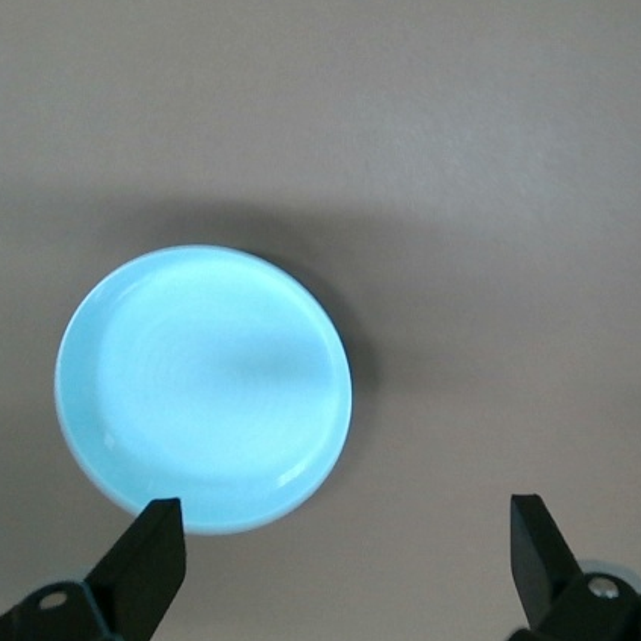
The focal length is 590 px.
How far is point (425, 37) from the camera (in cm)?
35.1
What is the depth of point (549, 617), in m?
0.097
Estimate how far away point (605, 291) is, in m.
0.377
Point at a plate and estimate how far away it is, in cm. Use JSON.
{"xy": [205, 378], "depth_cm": 38.4}
